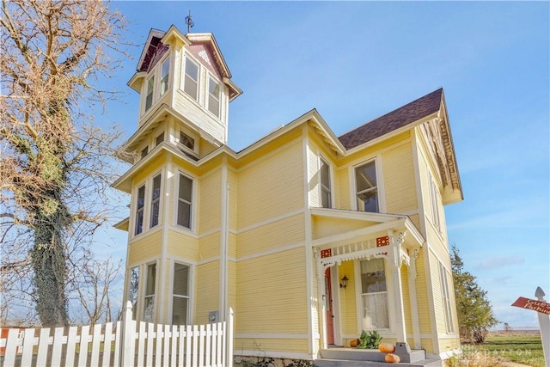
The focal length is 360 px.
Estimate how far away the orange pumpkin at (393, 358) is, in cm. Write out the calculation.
Opposite edges: (384, 358), (400, 358)
Physical size: about 27.8 cm
Size in the image = 400 - 384 = 16 px
Distance from the camera = focal length * physical size / size in the image = 360 * 27.8 / 16 = 625.5 cm
